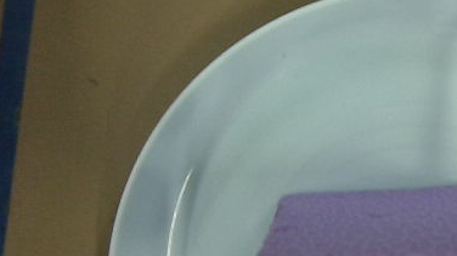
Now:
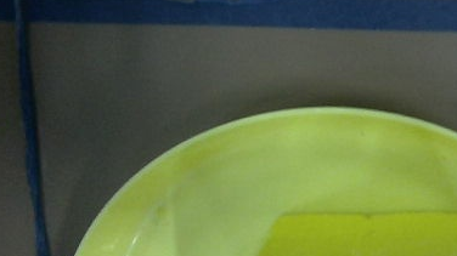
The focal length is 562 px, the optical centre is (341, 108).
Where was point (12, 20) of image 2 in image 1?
out of view
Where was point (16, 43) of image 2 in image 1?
out of view
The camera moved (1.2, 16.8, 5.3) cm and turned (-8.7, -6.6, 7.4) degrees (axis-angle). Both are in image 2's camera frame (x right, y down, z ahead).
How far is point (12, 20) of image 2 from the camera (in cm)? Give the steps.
Match in image 1: out of view, so can't triangulate
Depth ≈ 19.6 cm
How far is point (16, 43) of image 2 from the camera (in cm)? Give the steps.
Match in image 1: out of view, so can't triangulate
Depth ≈ 19.8 cm
